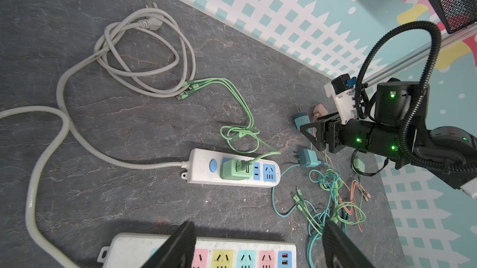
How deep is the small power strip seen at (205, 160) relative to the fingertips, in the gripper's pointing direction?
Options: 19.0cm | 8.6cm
19.0cm
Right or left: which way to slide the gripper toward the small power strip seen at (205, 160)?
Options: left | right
left
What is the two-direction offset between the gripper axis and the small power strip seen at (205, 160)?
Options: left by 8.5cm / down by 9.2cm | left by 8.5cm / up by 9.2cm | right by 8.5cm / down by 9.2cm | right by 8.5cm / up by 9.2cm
left by 8.5cm / down by 9.2cm
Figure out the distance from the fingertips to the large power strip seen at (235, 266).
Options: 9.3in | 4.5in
9.3in
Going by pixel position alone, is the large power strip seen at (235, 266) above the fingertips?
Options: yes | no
no
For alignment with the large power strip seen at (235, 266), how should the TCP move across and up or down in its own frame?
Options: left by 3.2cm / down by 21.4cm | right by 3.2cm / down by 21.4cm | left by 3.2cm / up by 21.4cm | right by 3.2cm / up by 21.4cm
left by 3.2cm / down by 21.4cm
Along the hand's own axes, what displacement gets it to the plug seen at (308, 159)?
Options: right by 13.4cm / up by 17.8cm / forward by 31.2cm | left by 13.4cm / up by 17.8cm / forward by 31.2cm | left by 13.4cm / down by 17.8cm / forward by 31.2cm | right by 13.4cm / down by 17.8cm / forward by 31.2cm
right by 13.4cm / down by 17.8cm / forward by 31.2cm
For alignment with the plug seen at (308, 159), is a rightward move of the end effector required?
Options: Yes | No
Yes
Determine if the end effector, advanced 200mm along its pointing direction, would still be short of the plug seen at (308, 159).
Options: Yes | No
Yes
